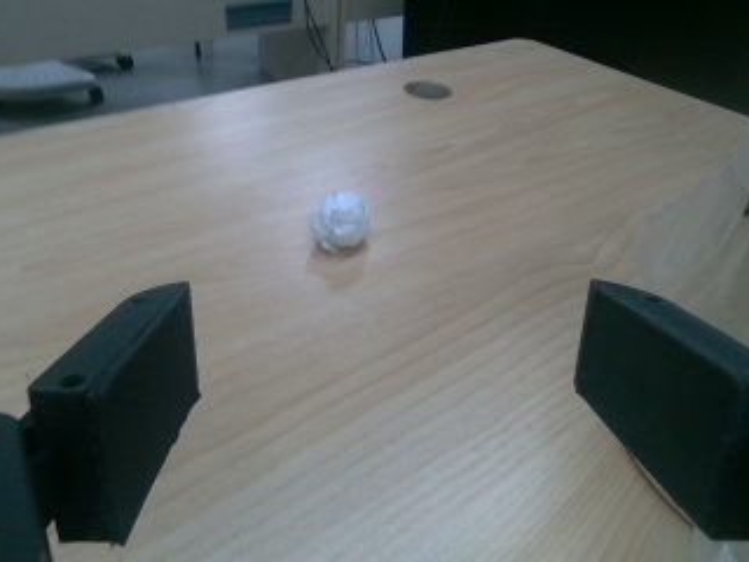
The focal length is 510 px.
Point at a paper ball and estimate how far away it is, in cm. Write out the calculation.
Position in the image: (340, 218)
Edge pixels: (312, 223), (368, 223)
Apparent span = 368 − 312 = 56 px
True span ≈ 3.3 cm
Distance from the camera = focal length × true span / apparent span = 510 × 3.3 / 56 = 30.1 cm
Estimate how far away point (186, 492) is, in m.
0.19
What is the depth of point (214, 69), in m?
2.15
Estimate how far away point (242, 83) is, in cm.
204.8
